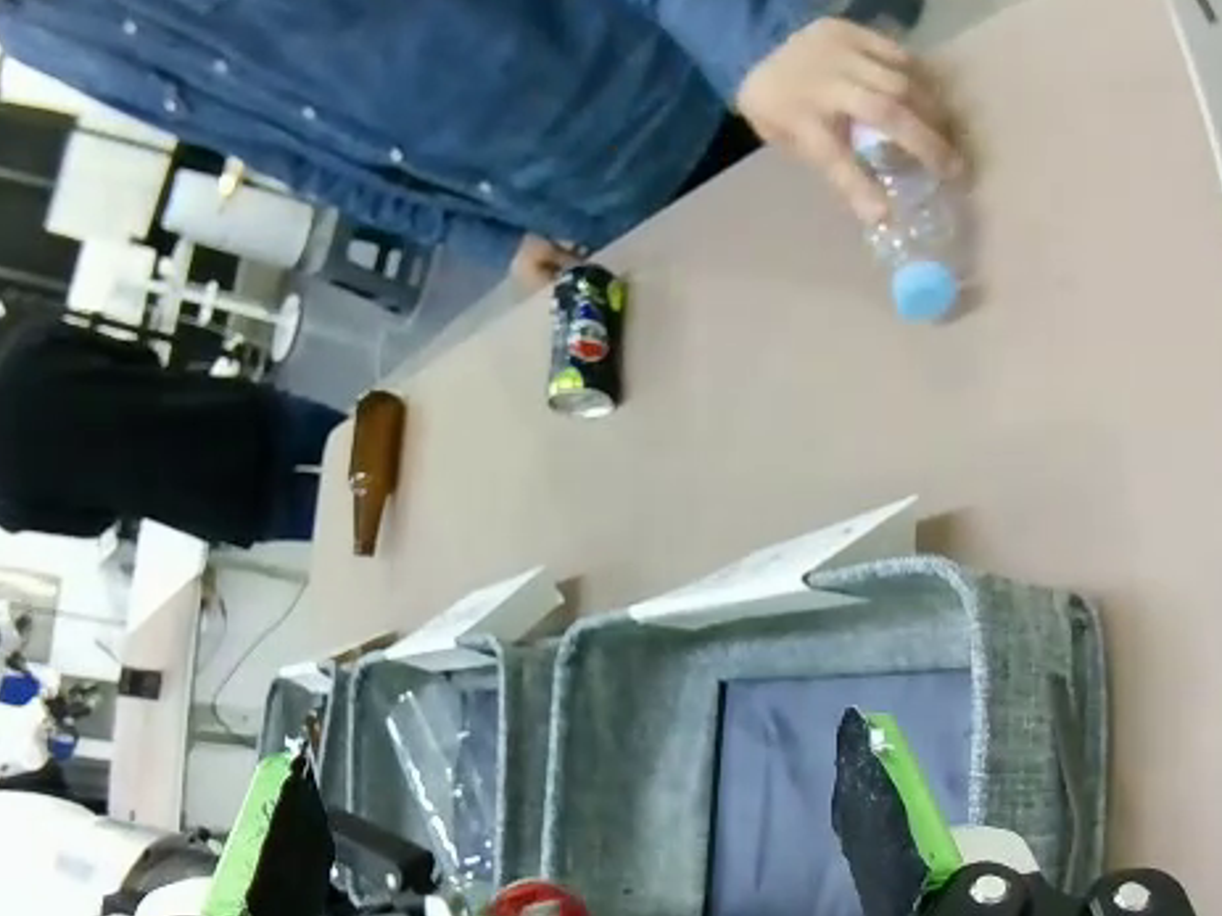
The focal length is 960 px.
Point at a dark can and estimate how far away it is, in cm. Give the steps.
Position in the image: (589, 339)
Edges: (584, 415), (589, 265)
Size in the image = sqrt((589 - 584)^2 + (415 - 265)^2) = 150 px
True size ≈ 11.8 cm
Depth = focal length * true size / size in the image = 960 * 11.8 / 150 = 75.5 cm
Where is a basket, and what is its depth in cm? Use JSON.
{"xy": [1014, 677], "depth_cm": 31.6}
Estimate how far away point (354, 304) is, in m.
4.448
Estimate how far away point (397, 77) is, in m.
0.698
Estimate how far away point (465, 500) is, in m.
0.929
